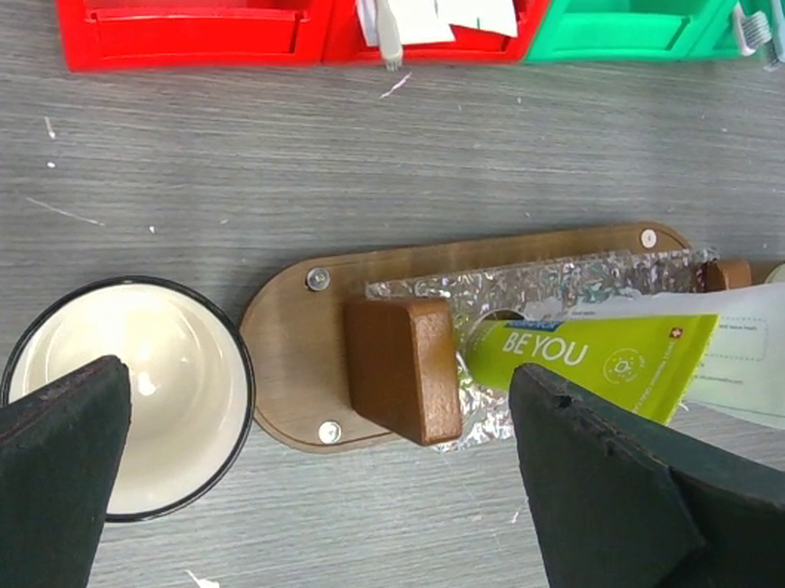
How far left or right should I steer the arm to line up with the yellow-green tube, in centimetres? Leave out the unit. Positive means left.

-10.3

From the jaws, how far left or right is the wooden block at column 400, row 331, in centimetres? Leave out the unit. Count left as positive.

-3.2

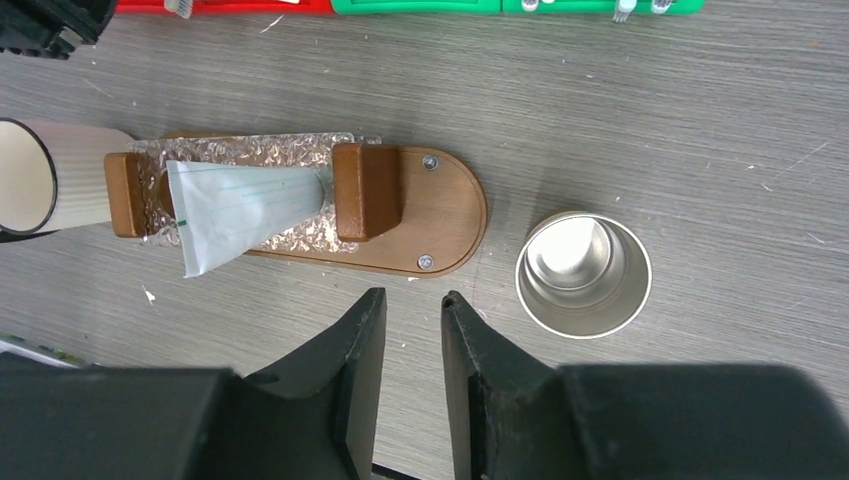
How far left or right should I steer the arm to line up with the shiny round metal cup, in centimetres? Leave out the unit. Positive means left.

-13.0

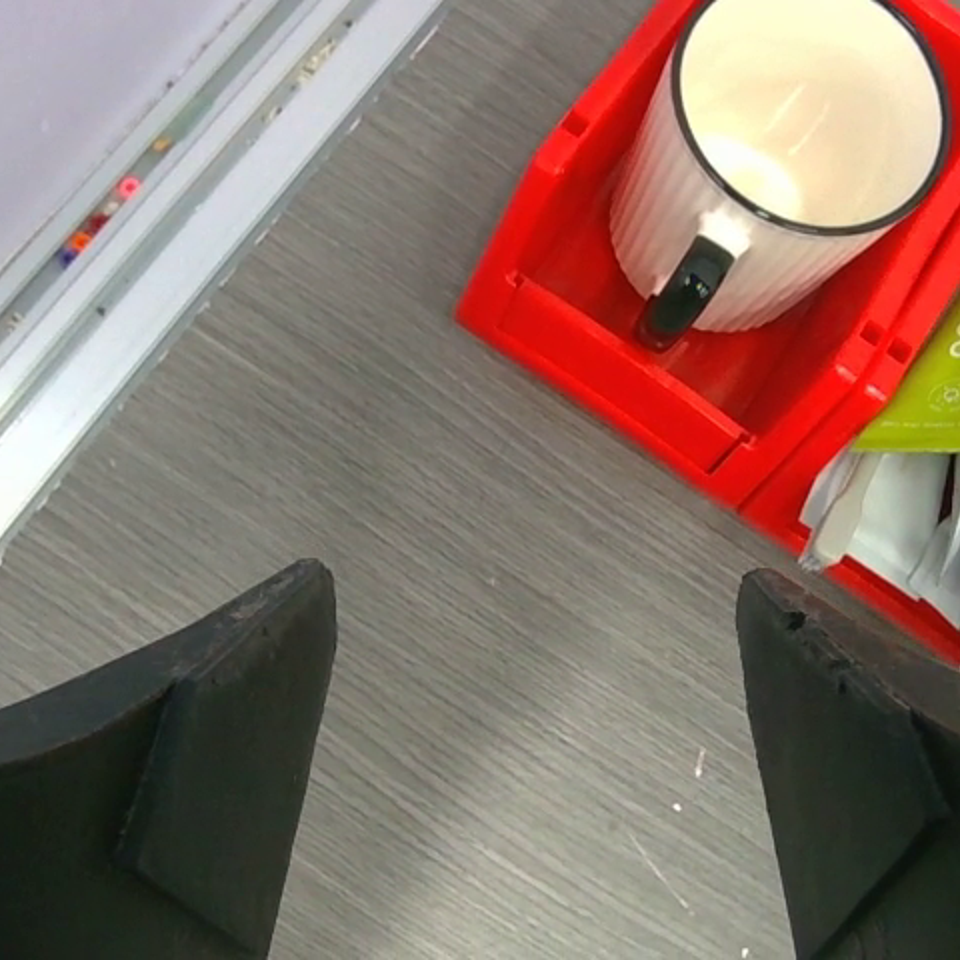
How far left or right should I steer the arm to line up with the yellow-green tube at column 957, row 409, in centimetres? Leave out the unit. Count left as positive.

-12.3

